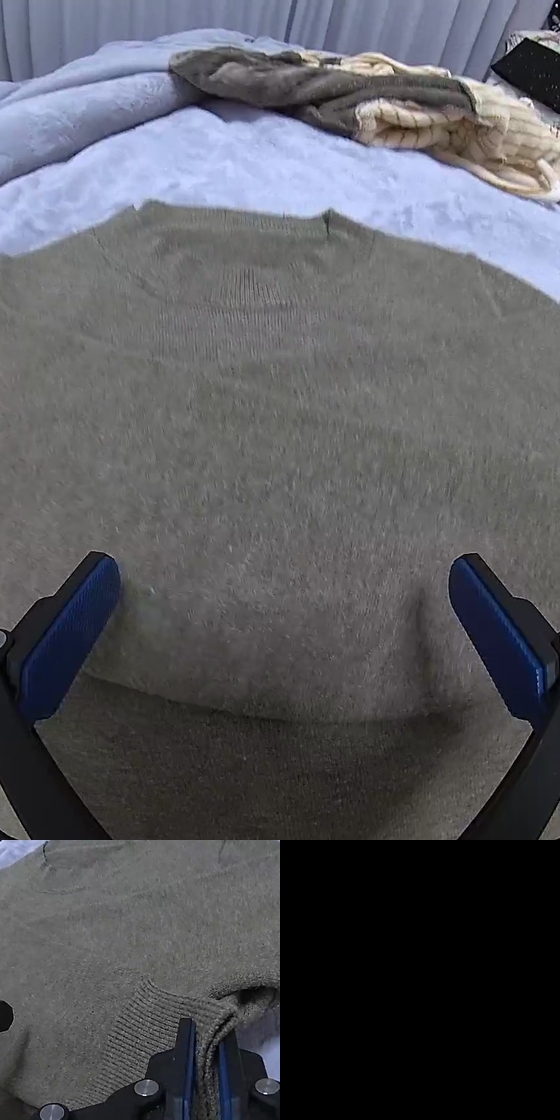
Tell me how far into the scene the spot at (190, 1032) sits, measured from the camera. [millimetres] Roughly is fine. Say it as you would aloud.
one hundred seven millimetres
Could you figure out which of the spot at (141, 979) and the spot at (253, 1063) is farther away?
the spot at (141, 979)
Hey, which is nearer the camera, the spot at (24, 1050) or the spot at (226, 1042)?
the spot at (226, 1042)
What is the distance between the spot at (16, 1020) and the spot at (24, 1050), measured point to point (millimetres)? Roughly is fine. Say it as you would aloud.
twenty-seven millimetres
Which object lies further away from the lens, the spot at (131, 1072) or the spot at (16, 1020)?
the spot at (16, 1020)
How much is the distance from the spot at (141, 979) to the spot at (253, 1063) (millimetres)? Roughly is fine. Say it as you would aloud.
one hundred sixteen millimetres
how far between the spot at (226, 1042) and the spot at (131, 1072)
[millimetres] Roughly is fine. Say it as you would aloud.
seventy-two millimetres
